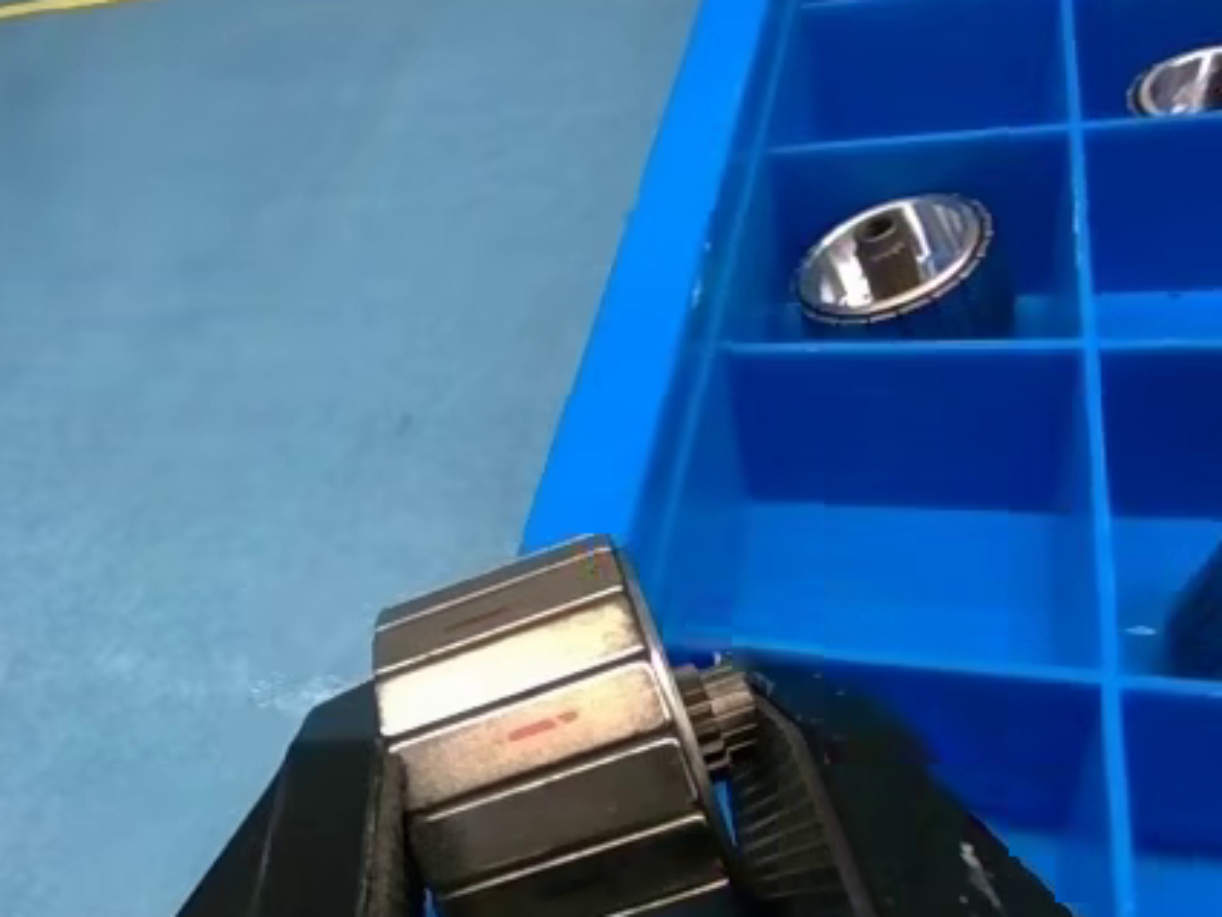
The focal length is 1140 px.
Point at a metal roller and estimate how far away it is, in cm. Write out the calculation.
Position in the image: (906, 266)
Edge pixels: (802, 265), (998, 265)
Span in pixels = 998 - 802 = 196 px
True span ≈ 3.2 cm
Distance = focal length * true span / span in pixels = 1140 * 3.2 / 196 = 18.6 cm
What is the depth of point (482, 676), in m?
0.088
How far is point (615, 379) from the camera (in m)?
0.155
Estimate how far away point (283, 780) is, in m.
0.080
